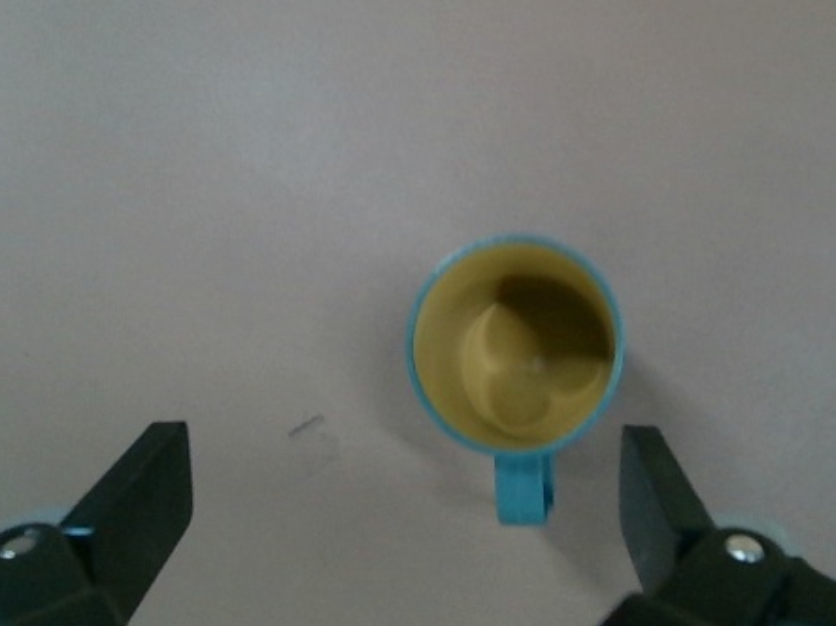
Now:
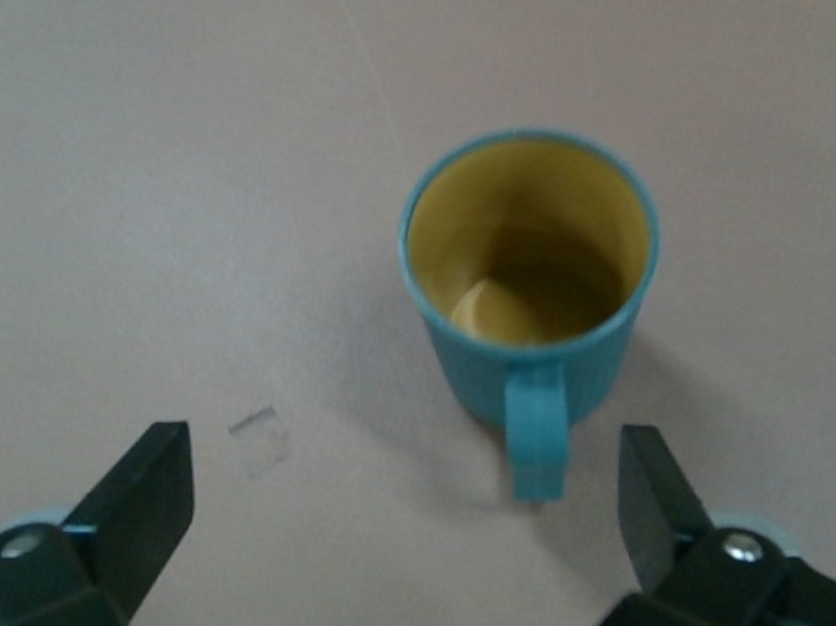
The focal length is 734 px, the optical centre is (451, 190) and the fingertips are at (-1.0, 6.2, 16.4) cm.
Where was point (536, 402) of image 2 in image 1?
[519, 484]
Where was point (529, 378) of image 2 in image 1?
[513, 467]
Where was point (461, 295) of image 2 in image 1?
[471, 325]
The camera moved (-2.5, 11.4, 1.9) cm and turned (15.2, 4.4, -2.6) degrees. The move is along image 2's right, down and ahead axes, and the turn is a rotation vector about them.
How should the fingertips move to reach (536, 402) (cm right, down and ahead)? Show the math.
Match in image 1: (519, 484)
Lens distortion: small
Without the rotation = (519, 484) rotated by (-15.2, -4.4, 2.6) degrees = (448, 744)
Parallax in y = 744 − 402 = 342 px
Pixels from centre = 744 − 190 = 554 px
Depth = (focal length × move down − pixels from centre × move ahead) ÷ parallax = (734 × 11.4 − 554 × 1.9) ÷ 342 = (8367.6 − 1052.6) ÷ 342 = 7315 ÷ 342 = 21.4 cm
Right of the camera = (x − centre x) × depth ÷ focal length = (536 − 451) × 21.4 ÷ 734 = 2.5 cm
Down from the camera = (y − centre y) × depth ÷ focal length = (402 − 190) × 21.4 ÷ 734 = 6.2 cm
From the fingertips = (right, down, depth) − fingertips = (2.5, 6.2, 21.4) − (-1.0, 6.2, 16.4) = (3.5, 0.0, 5.0) cm
Between the fingers? no
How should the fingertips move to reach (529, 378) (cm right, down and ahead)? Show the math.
Match in image 1: (513, 467)
Lens distortion: small
Without the rotation = (513, 467) rotated by (-15.2, -4.4, 2.6) degrees = (442, 721)
Parallax in y = 721 − 378 = 343 px
Pixels from centre = 721 − 190 = 531 px
Depth = (focal length × move down − pixels from centre × move ahead) ÷ parallax = (734 × 11.4 − 531 × 1.9) ÷ 343 = (8367.6 − 1008.9) ÷ 343 = 7358.7 ÷ 343 = 21.5 cm
Right of the camera = (x − centre x) × depth ÷ focal length = (529 − 451) × 21.5 ÷ 734 = 2.3 cm
Down from the camera = (y − centre y) × depth ÷ focal length = (378 − 190) × 21.5 ÷ 734 = 5.5 cm
From the fingertips = (right, down, depth) − fingertips = (2.3, 5.5, 21.5) − (-1.0, 6.2, 16.4) = (3.3, -0.7, 5.1) cm
Between the fingers? no
